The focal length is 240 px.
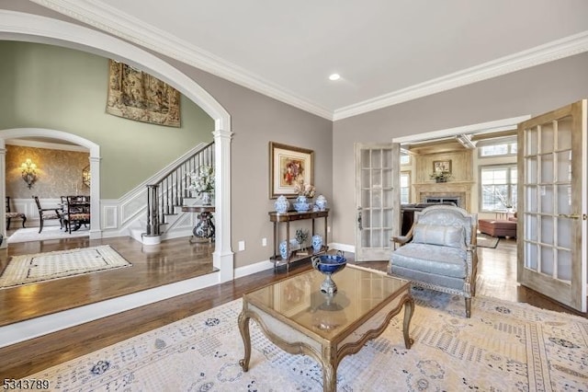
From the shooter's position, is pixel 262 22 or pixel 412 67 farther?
pixel 412 67

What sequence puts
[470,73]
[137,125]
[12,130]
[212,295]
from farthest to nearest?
[137,125] > [12,130] > [470,73] > [212,295]

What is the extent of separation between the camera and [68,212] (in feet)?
18.5

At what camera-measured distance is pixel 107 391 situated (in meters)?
1.44

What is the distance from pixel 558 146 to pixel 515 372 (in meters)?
2.55

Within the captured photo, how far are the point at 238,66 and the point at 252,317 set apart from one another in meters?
3.07

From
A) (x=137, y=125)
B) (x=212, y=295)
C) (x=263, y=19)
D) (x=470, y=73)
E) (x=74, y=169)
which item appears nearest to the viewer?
(x=263, y=19)

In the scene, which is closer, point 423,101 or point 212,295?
point 212,295

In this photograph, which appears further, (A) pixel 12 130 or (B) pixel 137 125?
(B) pixel 137 125

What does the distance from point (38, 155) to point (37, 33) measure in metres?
7.76

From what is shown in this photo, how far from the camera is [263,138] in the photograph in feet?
12.3

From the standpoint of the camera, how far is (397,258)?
9.18 ft

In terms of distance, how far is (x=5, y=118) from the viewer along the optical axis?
4.70 meters

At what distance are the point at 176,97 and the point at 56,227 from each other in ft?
16.2

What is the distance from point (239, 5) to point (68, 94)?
546cm

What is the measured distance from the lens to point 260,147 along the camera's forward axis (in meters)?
3.70

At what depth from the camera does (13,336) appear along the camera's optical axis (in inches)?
74.3

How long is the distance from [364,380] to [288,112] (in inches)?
147

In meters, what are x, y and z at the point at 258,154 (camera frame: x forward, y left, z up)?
(3.68, 0.54, 0.64)

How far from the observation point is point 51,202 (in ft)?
24.1

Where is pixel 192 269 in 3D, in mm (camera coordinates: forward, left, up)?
(3201, 1357, -976)

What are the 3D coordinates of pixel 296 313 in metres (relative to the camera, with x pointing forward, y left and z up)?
(1.43, -0.01, -0.70)

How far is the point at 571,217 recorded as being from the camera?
2463mm
